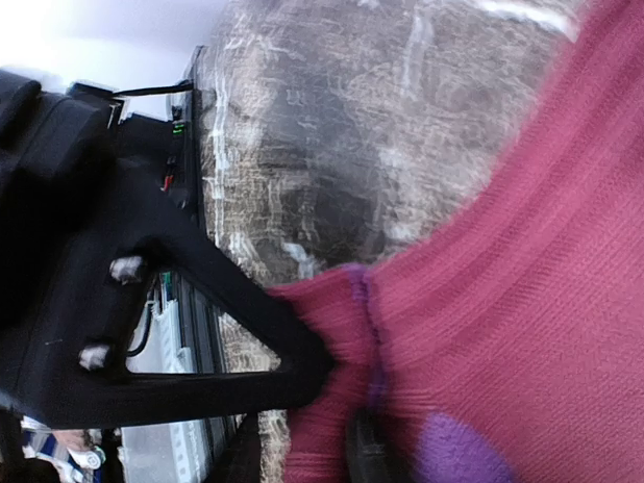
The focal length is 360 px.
the surface at x=397, y=257 distance from lens	9.7 cm
the surface at x=505, y=220 camera range	7.2 cm
Euclidean distance the surface at x=452, y=384 to the surface at x=14, y=253	9.8 cm
the surface at x=192, y=149 vs the surface at x=27, y=222 closest	The surface at x=27, y=222
spatial distance the surface at x=397, y=257 to the surface at x=27, y=222	9.0 cm
